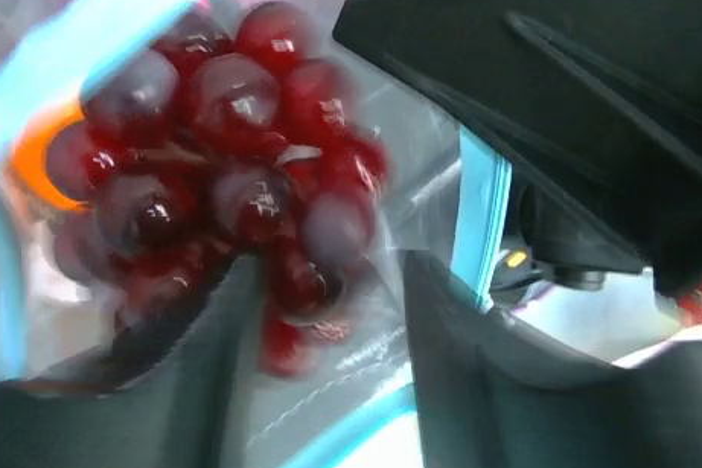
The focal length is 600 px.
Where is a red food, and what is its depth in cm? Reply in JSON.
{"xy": [319, 90], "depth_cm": 13.8}
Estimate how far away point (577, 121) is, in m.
0.11
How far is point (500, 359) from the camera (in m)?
0.08
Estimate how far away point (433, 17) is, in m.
0.11
